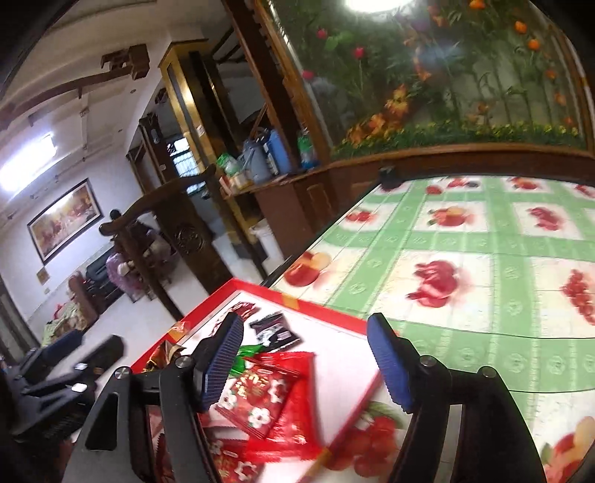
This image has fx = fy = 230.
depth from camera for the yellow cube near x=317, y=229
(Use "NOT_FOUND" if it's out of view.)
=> NOT_FOUND
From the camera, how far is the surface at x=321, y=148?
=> Estimated at 1.389m.
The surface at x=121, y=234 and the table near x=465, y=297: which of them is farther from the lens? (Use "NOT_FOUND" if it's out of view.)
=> The surface at x=121, y=234 is farther.
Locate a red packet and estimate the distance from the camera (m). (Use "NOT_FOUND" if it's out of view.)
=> x=275, y=401, 0.156m
